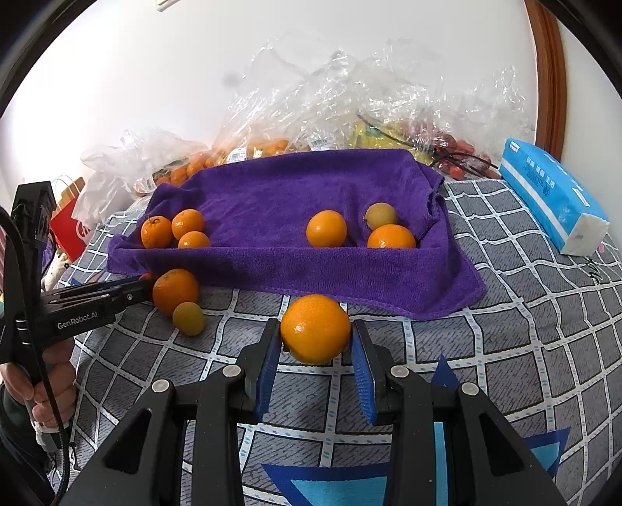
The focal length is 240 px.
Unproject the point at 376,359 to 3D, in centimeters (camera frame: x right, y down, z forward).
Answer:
(2.3, 3.6, 8.4)

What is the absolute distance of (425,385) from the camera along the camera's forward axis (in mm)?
67

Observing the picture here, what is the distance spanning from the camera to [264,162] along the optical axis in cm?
32.0

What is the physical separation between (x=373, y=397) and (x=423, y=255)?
3.71 inches

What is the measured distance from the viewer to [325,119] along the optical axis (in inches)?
13.24

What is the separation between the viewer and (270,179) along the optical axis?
32.5cm

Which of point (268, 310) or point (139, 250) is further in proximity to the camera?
point (139, 250)

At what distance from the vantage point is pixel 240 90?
33.2cm

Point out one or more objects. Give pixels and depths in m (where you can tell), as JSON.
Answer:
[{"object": "red paper bag", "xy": [68, 230]}, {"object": "towel", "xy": [296, 195], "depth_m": 0.280}, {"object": "checked bedspread", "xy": [505, 331], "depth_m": 0.109}, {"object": "orange", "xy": [316, 329], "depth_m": 0.103}, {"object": "blue tissue pack", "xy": [552, 195]}]

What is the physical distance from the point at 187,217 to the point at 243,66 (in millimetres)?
360

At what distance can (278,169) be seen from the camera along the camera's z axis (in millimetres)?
318

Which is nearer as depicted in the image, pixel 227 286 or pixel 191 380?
pixel 191 380

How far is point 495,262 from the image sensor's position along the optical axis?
0.527ft

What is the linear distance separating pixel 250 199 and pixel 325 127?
0.17m

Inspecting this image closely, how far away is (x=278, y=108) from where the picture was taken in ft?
1.17

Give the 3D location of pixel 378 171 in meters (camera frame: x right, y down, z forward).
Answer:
(0.079, -0.118, 0.276)

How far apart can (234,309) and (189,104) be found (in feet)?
1.68

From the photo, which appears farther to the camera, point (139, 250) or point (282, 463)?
point (139, 250)
